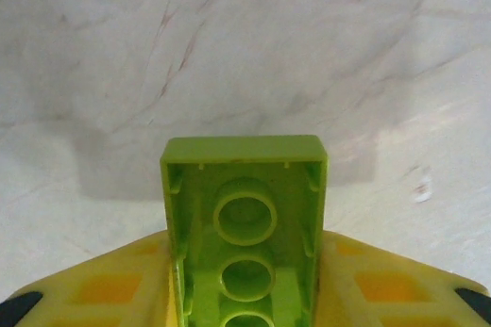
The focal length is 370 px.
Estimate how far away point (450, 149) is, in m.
0.108
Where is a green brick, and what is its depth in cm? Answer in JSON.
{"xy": [245, 195], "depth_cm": 7.4}
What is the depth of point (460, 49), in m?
0.099
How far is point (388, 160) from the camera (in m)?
0.108
